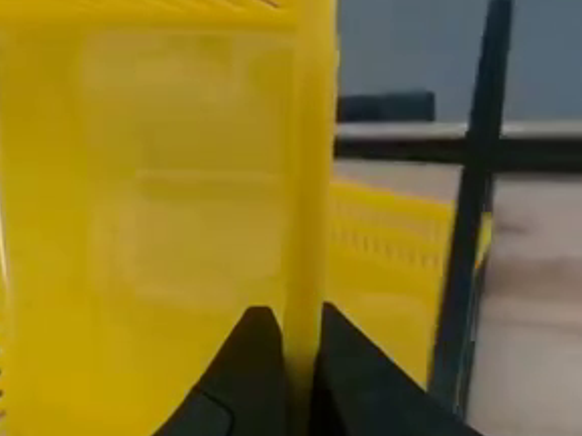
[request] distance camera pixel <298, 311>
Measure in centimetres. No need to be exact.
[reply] The camera is 8 centimetres from pixel <298, 311>.
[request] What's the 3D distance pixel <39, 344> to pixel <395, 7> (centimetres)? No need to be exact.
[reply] Estimated: 186 centimetres.
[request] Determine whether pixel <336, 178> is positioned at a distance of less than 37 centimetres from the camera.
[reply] No
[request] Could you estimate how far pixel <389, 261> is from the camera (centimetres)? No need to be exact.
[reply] Its depth is about 39 centimetres.
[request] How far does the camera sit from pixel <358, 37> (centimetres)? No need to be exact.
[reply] I'd say 185 centimetres.
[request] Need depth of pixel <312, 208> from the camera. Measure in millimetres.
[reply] 80 millimetres or so.
